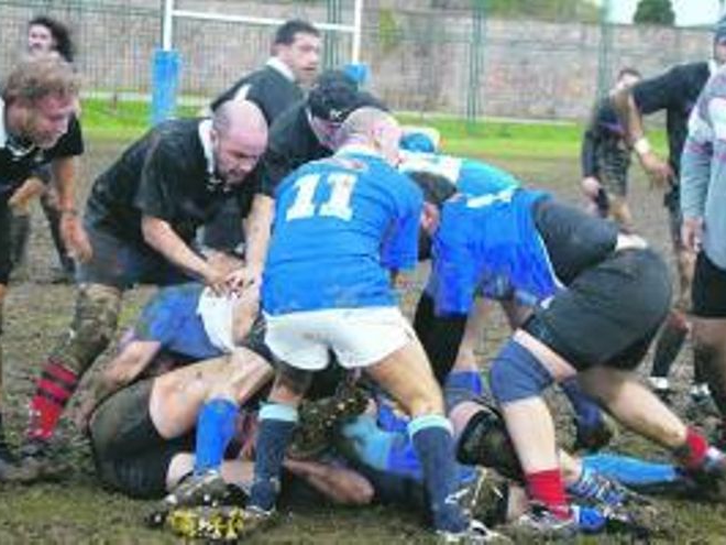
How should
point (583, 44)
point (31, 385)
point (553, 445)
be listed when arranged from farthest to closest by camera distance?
point (583, 44) → point (31, 385) → point (553, 445)

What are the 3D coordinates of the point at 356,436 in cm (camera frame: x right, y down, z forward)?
(-3, 70, 612)

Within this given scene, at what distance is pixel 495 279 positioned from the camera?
19.6ft

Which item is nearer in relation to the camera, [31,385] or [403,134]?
[403,134]

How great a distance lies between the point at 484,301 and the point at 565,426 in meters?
1.50

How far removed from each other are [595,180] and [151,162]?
5.39 metres

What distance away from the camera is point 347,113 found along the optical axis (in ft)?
23.0

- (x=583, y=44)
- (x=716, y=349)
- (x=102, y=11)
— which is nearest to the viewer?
(x=716, y=349)

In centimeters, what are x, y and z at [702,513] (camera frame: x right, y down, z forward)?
(150, 106, 630)

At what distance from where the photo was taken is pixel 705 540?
5.87m

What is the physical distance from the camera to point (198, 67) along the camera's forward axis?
31406 mm

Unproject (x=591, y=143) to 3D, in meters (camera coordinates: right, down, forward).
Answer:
(1.80, -1.02, 11.27)

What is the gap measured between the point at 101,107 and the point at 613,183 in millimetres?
21061

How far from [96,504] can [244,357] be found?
0.87 metres

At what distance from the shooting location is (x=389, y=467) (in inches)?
239

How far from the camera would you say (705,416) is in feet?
26.8

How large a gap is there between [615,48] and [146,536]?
36735 millimetres

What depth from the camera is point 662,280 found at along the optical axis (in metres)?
5.90

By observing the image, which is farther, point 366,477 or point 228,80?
point 228,80

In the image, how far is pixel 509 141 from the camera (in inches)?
1373

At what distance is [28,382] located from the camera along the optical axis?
27.6ft

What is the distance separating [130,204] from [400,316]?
6.88ft
